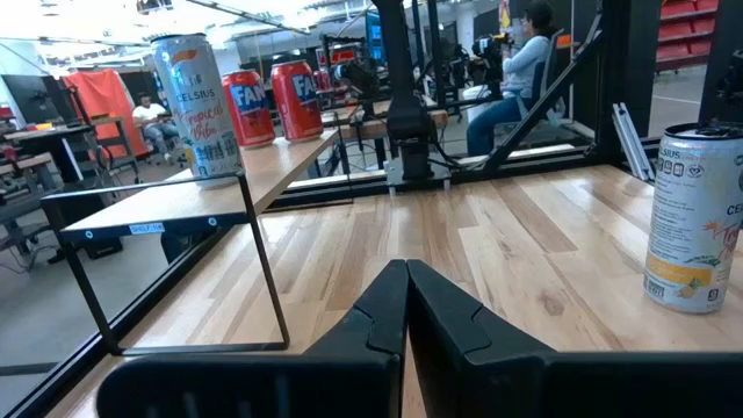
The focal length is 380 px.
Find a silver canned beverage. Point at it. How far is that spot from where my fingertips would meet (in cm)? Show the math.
Where the fingertips would meet: pixel (408, 278), depth ≈ 11.0 cm
Silver canned beverage: pixel (195, 107), depth ≈ 41.4 cm
Ahead = object depth - fingertip depth = 41.4 - 11.0 = 30.4 cm
Right of the fingertips ≈ -20.8 cm
Down from the fingertips ≈ -13.5 cm
Distance = √(ahead² + right² + down²) = √(30.4² + (-20.8)² + (-13.5)²) = 39.2 cm
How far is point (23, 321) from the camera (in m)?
2.311
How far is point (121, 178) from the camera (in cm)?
394.8
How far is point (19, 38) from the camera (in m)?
3.690
